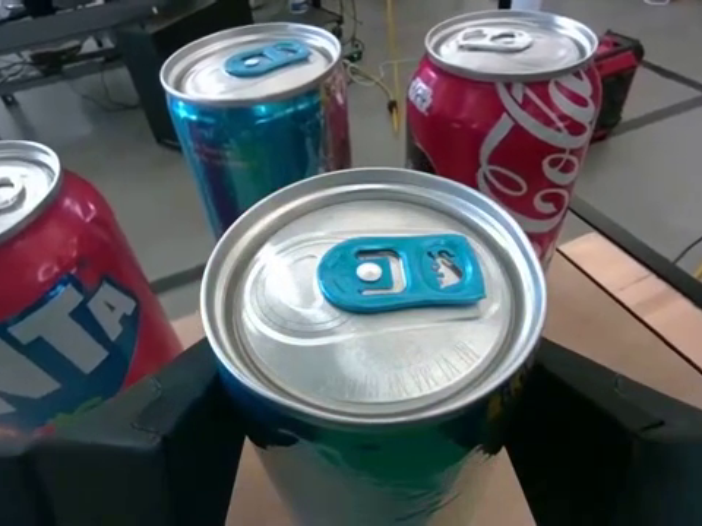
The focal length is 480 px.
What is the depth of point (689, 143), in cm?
185.0
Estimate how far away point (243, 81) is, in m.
0.136
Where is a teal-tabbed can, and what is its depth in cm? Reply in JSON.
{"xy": [372, 316], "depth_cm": 7.5}
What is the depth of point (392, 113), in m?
2.262
